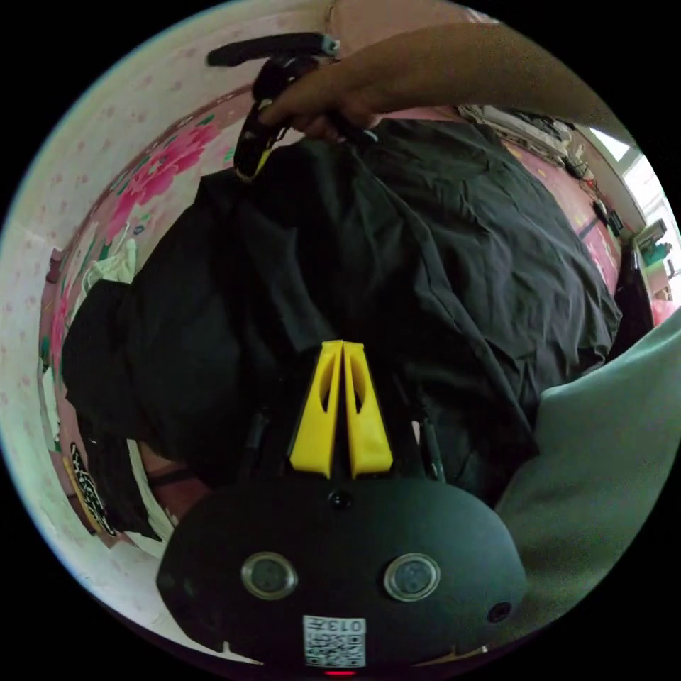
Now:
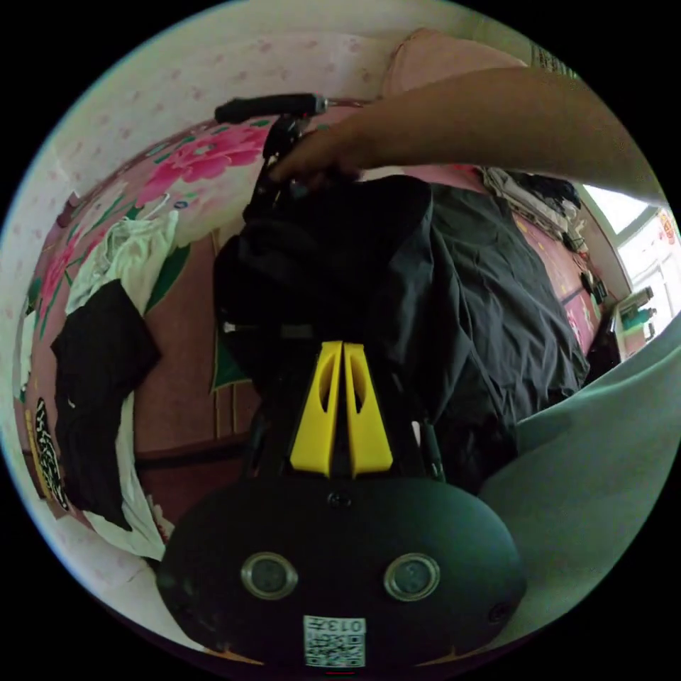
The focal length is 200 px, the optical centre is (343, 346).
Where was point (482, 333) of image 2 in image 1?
[482, 288]
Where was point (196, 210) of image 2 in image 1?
[151, 230]
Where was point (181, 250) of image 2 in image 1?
[143, 275]
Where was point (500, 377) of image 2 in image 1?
[514, 346]
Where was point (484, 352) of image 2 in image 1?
[488, 315]
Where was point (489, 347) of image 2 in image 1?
[496, 307]
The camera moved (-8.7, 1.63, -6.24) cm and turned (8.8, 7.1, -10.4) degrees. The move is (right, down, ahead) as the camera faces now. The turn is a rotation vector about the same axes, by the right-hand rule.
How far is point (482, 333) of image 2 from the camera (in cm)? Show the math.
Match in image 1: (482, 288)
Lens distortion: too large to triangulate
Depth by eye ~ 30.2 cm
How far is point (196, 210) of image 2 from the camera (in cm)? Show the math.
Match in image 1: (151, 230)
Lens distortion: too large to triangulate
Depth by eye ~ 35.8 cm
